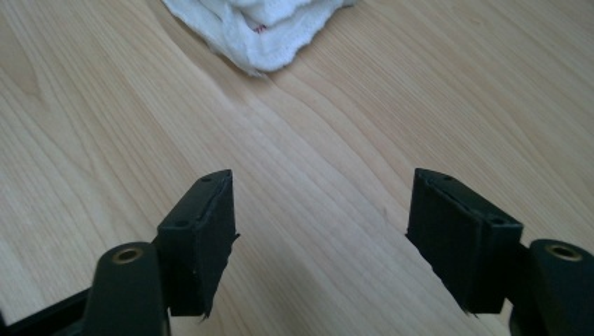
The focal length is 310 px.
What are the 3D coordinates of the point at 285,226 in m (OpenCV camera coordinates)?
(-0.005, 0.028, 0.149)

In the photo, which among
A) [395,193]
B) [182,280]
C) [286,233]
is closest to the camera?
[182,280]

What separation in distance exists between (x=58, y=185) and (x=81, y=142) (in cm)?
2.3

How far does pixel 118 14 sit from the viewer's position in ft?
0.591

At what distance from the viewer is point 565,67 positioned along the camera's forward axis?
0.258 meters

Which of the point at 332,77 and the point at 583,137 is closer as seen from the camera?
the point at 332,77

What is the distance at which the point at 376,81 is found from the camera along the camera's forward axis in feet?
0.666

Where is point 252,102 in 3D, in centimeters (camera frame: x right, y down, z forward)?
(-2.5, -3.8, 17.5)

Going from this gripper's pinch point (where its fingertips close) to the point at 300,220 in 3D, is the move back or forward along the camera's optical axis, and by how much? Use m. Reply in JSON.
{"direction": "forward", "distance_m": 0.040}

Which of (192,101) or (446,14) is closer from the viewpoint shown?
(192,101)

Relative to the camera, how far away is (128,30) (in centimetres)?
17.7

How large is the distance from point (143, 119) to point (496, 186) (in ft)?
0.689

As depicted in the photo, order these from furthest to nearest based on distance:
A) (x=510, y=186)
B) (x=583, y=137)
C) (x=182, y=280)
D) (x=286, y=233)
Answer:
1. (x=583, y=137)
2. (x=510, y=186)
3. (x=286, y=233)
4. (x=182, y=280)

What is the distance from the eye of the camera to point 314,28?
0.198m

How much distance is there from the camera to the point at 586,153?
0.219m

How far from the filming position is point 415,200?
9.6cm

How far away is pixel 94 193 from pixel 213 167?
0.176 feet

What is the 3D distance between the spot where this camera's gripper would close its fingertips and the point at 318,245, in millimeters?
47

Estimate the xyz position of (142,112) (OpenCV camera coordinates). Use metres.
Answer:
(-0.080, -0.029, 0.157)

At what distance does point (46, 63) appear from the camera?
0.158m

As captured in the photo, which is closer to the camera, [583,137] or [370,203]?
[370,203]

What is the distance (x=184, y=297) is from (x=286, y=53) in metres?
0.156

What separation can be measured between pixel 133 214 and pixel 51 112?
0.223ft

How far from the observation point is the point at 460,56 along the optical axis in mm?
233

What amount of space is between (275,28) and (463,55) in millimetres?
151

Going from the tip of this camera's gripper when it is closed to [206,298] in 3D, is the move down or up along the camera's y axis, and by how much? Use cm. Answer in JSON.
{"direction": "down", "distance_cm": 2.3}

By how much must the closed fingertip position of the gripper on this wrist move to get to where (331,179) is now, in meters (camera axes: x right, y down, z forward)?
(0.010, -0.002, 0.053)
